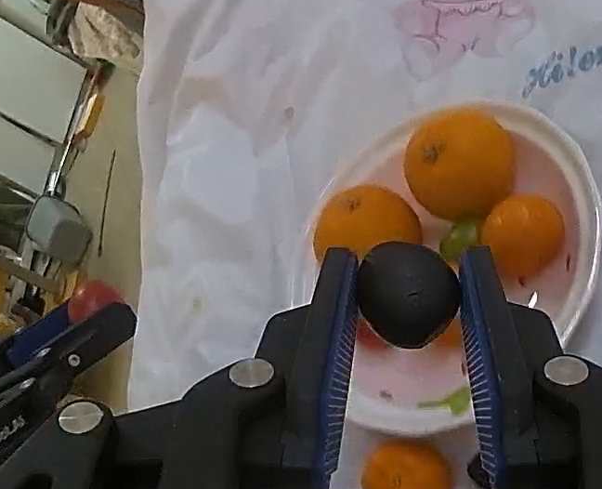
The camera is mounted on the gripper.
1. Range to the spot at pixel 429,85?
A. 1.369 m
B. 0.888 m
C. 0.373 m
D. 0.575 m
C
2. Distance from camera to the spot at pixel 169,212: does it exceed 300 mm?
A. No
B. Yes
B
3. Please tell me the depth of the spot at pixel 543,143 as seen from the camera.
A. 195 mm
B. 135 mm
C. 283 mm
C
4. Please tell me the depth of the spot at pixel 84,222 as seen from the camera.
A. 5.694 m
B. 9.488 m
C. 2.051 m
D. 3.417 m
C
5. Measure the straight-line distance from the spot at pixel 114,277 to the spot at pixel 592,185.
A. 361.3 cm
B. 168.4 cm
B
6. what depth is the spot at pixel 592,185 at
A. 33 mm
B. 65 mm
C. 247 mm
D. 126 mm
C
